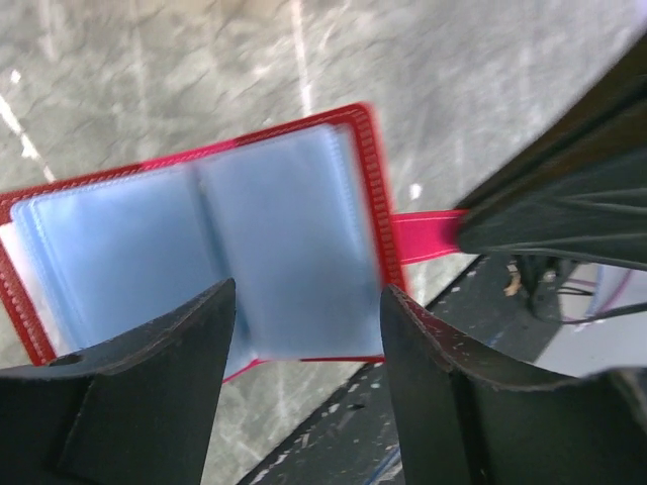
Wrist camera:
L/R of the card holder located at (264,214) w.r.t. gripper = left
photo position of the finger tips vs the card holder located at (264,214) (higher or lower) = lower
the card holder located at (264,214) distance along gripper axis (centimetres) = 3
